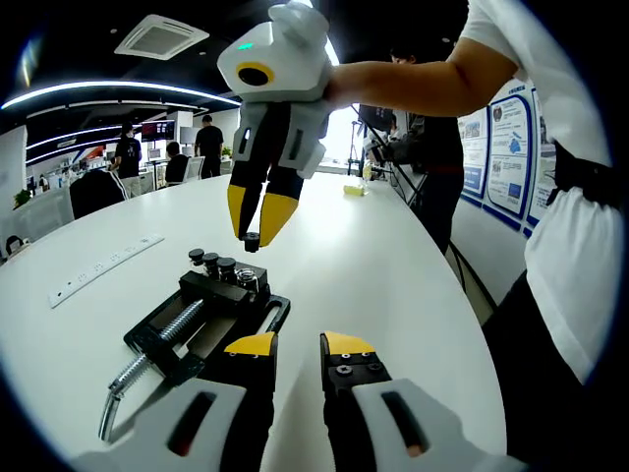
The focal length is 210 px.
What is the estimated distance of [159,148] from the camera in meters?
2.59

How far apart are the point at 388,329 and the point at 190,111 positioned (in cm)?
747.5

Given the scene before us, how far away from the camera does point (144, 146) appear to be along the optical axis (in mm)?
3440

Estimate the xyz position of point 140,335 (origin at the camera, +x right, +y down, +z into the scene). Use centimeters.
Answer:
(-12.8, 7.5, 10.7)

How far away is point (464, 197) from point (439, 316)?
267.6 cm

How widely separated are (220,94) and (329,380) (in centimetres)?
620.5

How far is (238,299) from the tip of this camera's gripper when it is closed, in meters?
0.09

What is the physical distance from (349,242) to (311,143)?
0.28 metres

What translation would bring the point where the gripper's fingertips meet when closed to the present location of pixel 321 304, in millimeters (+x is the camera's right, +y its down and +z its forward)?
(15, 20, 123)

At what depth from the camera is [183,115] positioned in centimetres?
481.1

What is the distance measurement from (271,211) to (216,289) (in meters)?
0.09

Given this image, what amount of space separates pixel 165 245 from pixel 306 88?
37.1 centimetres

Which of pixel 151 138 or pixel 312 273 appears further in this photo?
pixel 151 138

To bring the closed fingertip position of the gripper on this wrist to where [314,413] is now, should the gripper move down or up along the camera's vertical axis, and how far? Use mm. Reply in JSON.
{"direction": "down", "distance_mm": 72}

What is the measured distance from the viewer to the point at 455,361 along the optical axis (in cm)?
14.5

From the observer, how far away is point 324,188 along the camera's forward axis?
1007 millimetres

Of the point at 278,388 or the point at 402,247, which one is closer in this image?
the point at 278,388

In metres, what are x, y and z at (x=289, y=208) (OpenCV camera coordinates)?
(-0.013, -0.024, 0.162)

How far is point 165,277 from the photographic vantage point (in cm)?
24.8

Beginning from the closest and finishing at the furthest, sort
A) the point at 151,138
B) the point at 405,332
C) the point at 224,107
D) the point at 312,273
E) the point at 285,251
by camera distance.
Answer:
the point at 405,332, the point at 312,273, the point at 285,251, the point at 151,138, the point at 224,107

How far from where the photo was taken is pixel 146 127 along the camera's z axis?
220.7cm

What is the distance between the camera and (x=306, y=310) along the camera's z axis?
226mm

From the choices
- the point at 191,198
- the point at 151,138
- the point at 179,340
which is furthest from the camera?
the point at 151,138

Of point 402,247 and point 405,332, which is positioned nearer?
point 405,332

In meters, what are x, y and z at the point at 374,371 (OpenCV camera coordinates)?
(0.028, 0.054, 0.069)

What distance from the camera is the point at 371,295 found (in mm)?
256

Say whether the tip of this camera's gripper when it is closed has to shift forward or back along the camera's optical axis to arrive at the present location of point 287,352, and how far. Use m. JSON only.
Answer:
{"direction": "forward", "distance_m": 0.055}
